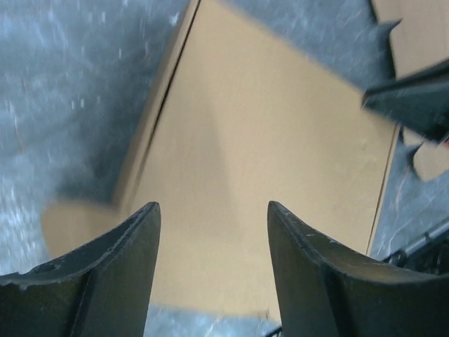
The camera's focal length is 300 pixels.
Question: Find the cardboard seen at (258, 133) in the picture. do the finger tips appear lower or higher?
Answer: The finger tips are lower in the picture.

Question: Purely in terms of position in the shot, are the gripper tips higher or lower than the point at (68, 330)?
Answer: In the shot, the gripper tips appear higher than the point at (68, 330).

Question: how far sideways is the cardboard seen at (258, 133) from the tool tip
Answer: Something like 3.8 cm right.

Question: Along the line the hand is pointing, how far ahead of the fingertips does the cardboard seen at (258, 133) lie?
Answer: Around 10.7 cm to go.

